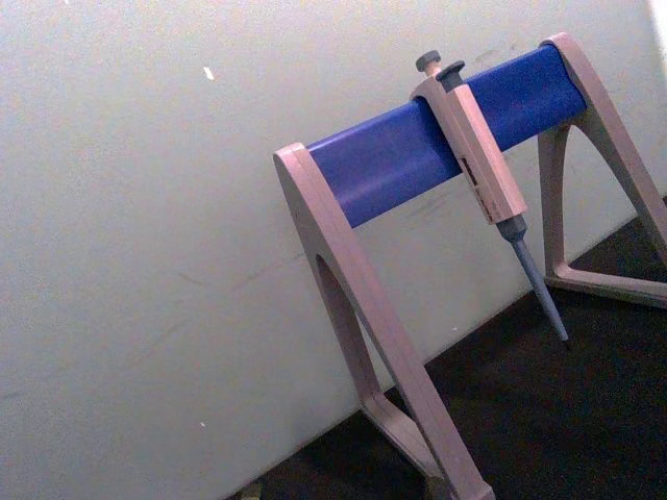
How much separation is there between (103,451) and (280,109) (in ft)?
1.125

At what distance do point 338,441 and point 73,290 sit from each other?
10.36 inches

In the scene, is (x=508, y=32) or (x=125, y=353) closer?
(x=125, y=353)

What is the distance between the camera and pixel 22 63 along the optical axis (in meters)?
0.300

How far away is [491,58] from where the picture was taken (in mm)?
431

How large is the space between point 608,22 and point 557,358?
39.9 centimetres

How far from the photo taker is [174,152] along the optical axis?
1.130 feet

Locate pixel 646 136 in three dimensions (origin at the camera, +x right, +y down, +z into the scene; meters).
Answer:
(0.394, -0.135, 0.514)

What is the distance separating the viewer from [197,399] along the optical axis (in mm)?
382

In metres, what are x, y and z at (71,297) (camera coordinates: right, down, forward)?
(-0.216, 0.044, 0.334)

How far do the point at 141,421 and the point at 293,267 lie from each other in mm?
195

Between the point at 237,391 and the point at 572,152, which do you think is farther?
the point at 572,152

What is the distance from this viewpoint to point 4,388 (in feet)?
1.074

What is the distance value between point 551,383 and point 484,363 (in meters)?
0.068

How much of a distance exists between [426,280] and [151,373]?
283mm

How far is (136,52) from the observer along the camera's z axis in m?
0.323

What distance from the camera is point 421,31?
0.403m

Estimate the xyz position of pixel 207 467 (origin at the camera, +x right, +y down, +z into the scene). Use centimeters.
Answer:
(-12.3, 21.5, 39.2)

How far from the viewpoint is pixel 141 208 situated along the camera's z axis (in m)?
0.342

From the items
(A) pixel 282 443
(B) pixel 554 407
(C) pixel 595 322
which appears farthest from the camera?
(A) pixel 282 443

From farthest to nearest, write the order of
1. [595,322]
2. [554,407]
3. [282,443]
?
[282,443] → [595,322] → [554,407]

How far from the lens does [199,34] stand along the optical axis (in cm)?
33.7

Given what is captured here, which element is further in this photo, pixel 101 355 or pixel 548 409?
pixel 101 355
